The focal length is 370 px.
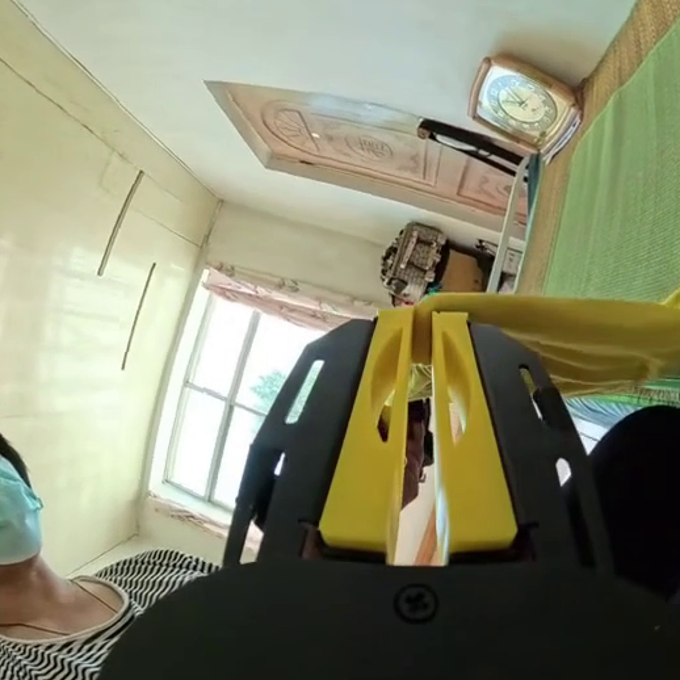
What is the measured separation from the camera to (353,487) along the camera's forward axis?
69 millimetres

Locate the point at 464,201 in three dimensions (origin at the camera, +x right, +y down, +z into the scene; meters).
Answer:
(0.754, -0.874, 2.112)

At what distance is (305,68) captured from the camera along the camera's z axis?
4.198ft

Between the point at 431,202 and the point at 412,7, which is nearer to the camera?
the point at 412,7

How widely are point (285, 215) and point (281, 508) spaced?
11.851 feet

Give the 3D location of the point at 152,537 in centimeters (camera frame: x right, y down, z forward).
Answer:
(-222.6, 221.6, 369.0)

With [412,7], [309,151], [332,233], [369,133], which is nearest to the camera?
[412,7]

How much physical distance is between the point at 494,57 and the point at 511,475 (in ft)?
4.087

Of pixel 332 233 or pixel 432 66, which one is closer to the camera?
pixel 432 66

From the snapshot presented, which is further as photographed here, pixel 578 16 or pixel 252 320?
pixel 252 320

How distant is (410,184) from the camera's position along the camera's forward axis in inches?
85.31

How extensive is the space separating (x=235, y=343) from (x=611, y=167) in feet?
11.877

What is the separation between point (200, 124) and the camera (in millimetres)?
2085

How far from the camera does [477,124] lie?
1.244 metres

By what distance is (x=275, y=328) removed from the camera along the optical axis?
143.62 inches

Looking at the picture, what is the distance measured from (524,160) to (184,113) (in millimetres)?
2007

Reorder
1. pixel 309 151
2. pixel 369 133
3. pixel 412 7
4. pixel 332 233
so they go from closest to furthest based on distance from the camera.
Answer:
pixel 412 7 < pixel 369 133 < pixel 309 151 < pixel 332 233

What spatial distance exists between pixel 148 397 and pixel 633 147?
4.173 metres

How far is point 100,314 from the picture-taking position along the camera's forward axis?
268.2 centimetres

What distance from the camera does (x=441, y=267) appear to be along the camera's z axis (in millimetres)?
2527

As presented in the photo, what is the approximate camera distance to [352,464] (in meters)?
0.073

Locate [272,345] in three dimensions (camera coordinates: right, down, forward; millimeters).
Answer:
(-673, 59, 3659)

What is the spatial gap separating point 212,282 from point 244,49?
2526 mm
